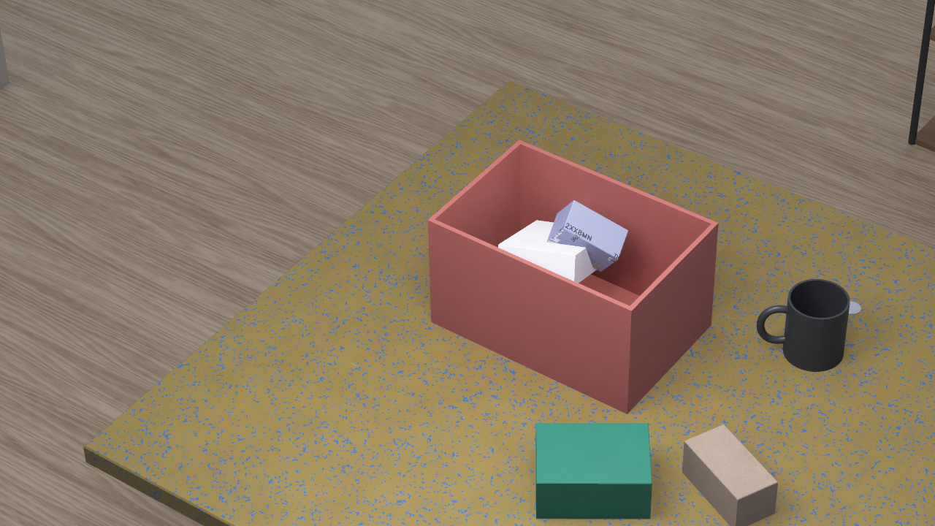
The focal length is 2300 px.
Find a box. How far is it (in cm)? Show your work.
Location: (589, 234)
Endpoints: (556, 218), (620, 254)
Apparent span = sqrt((620 - 556)^2 + (254 - 218)^2) = 73 px
Actual span ≈ 9.1 cm
Distance = focal length * actual span / apparent span = 2300 * 9.1 / 73 = 286.7 cm
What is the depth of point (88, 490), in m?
3.674
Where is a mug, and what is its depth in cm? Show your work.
Location: (811, 325)
Endpoints: (796, 366), (807, 279)
Apparent span = sqrt((807 - 796)^2 + (366 - 279)^2) = 88 px
Actual span ≈ 11.0 cm
Distance = focal length * actual span / apparent span = 2300 * 11.0 / 88 = 287.5 cm
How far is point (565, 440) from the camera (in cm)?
271.6
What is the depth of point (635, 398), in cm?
283.6
